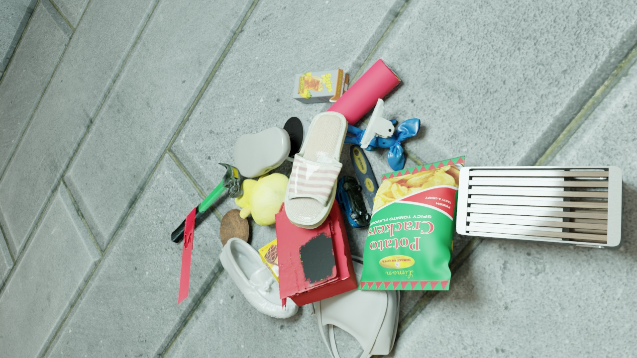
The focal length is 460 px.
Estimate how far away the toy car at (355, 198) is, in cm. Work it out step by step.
Endpoints: (342, 176), (360, 228)
Actual size: about 11.9 cm
Size in pixels = sqrt((360 - 342)^2 + (228 - 176)^2) = 55 px
Depth = focal length * actual size / size in pixels = 460 * 11.9 / 55 = 99.5 cm
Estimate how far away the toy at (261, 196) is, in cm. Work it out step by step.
Endpoints: (234, 199), (284, 199)
Actual size: about 12.1 cm
Size in pixels = 284 - 234 = 50 px
Depth = focal length * actual size / size in pixels = 460 * 12.1 / 50 = 111.3 cm
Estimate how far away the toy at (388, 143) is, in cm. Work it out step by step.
Endpoints: (347, 130), (418, 130)
Actual size: about 15.1 cm
Size in pixels = 418 - 347 = 71 px
Depth = focal length * actual size / size in pixels = 460 * 15.1 / 71 = 97.8 cm
